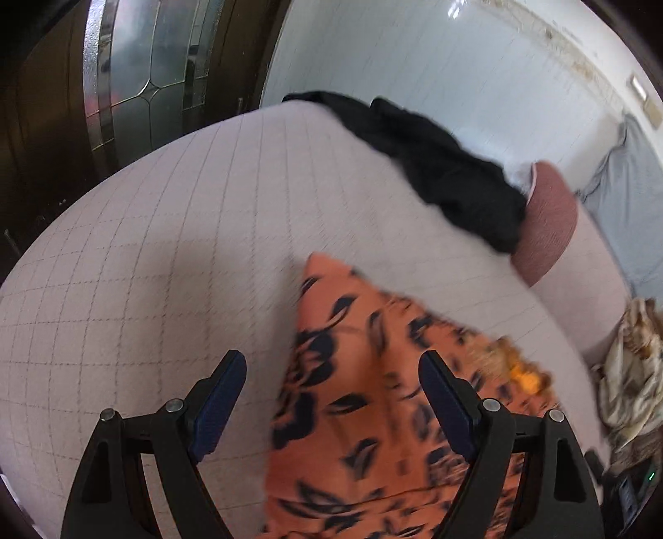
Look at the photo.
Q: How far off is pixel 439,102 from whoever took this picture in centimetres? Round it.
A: 56
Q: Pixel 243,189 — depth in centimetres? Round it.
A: 27
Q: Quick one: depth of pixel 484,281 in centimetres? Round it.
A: 33
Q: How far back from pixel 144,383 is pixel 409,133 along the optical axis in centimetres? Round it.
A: 27
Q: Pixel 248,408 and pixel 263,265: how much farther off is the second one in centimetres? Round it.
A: 7
